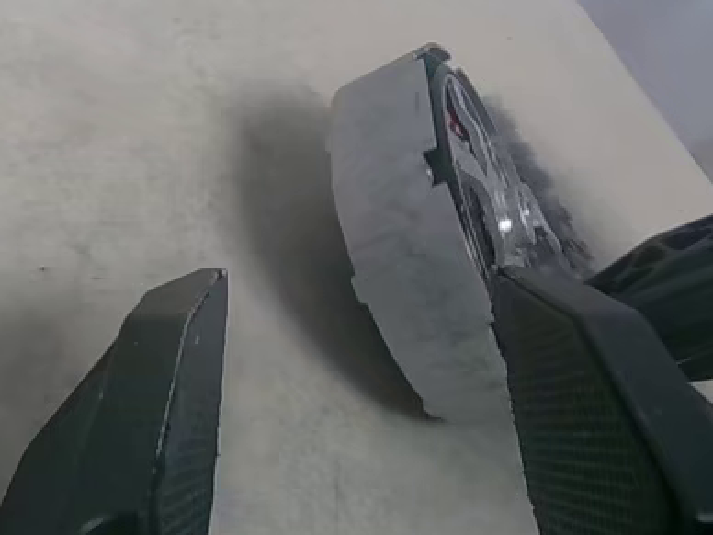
what depth is the spot at pixel (430,113) at
Report lengths in mm. Leave out the unit. 159
If I'm looking through this camera, how far away is the spot at pixel (293,434)? Report lengths in mm. Leave out the unit. 145
Depth to the spot at pixel (0,324), please. Report lengths in mm. Leave out the unit. 114
What's the length of the vector from the spot at pixel (293,434) to the spot at pixel (618,497)? Report lengths in mm. Leave out the unit. 85
Report the depth value at the spot at pixel (129,523). Report lengths in mm. Leave out the unit. 59
